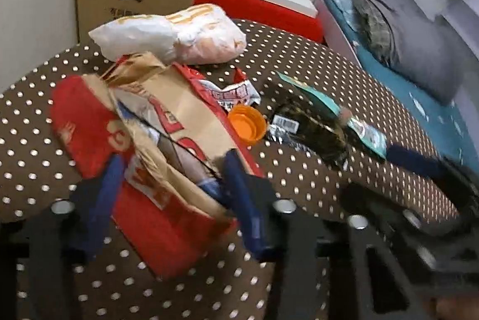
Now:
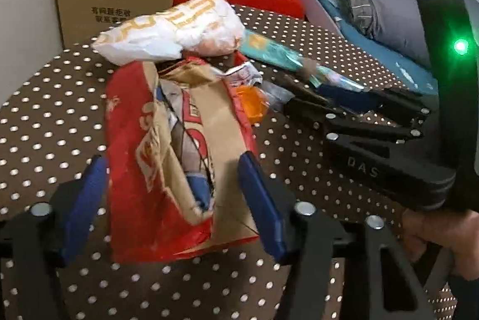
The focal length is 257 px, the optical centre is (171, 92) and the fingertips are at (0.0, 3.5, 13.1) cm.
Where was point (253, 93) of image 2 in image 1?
[249, 113]
